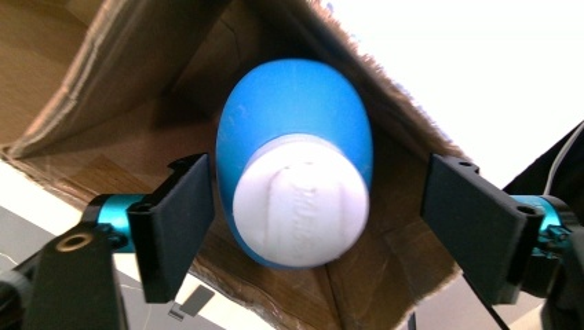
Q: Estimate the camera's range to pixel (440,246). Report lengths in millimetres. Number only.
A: 132
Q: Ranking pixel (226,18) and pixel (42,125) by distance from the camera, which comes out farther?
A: pixel (226,18)
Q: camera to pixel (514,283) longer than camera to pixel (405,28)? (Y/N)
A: N
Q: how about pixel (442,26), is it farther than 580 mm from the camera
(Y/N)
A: N
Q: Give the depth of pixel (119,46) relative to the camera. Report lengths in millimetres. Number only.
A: 98
